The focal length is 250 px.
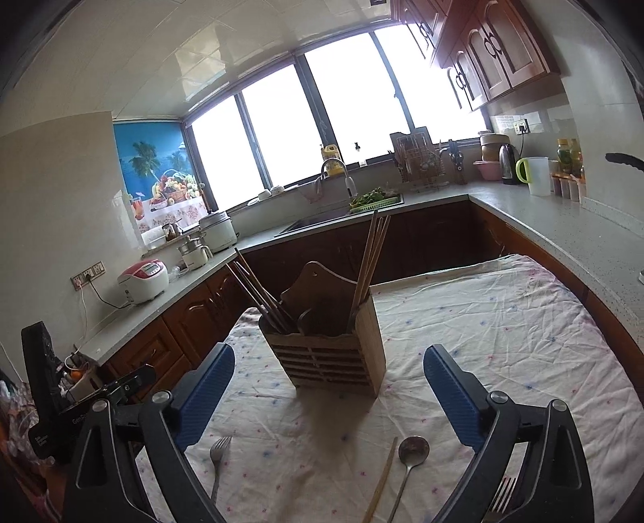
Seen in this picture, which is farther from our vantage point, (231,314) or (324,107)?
(324,107)

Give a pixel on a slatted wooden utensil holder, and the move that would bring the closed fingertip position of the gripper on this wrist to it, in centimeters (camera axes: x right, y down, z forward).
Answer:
(362, 334), offset (4.0, 3.1, 15.2)

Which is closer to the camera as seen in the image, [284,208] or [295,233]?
[295,233]

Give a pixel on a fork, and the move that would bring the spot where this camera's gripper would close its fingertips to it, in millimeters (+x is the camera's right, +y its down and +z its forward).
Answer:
[219,450], offset (-156, 216, 138)

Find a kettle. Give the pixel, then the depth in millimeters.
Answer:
[507, 163], 966 millimeters

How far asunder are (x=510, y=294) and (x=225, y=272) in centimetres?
144.0

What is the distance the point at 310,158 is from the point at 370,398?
1.990 m

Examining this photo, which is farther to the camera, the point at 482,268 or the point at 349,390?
the point at 482,268

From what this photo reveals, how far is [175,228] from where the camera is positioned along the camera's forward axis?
169.2 cm

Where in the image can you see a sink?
(321,219)

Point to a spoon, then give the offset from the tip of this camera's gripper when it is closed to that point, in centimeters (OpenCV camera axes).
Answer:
[412, 448], offset (9.1, 15.0, 7.9)

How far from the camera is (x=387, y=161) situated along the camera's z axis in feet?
5.172

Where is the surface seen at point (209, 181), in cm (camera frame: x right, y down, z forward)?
(-120.9, -97.2, 222.3)

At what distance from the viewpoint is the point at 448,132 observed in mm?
1514

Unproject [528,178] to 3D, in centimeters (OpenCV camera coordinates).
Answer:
(82.2, -40.0, 70.3)

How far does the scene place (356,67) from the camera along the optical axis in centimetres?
146.8

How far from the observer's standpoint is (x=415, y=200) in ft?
3.971

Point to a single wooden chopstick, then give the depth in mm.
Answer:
(382, 478), 195 mm

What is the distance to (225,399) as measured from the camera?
0.385 meters

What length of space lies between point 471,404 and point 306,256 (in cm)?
140.9

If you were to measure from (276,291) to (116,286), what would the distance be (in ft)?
3.627

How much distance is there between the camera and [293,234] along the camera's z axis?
4.608 feet

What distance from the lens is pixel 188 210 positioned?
6.586 ft
